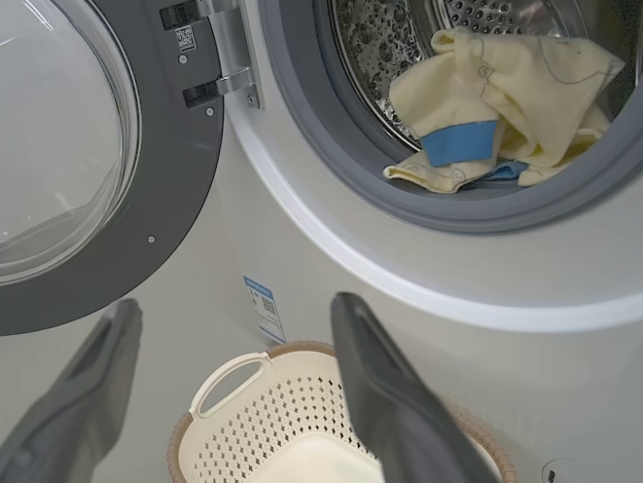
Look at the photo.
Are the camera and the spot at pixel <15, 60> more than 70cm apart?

Nope

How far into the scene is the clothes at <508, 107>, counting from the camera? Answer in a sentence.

The photo places the clothes at <508, 107> at a depth of 41.4cm.

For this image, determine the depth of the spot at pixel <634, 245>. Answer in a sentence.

In camera coordinates, the spot at pixel <634, 245> has a depth of 33.0cm.

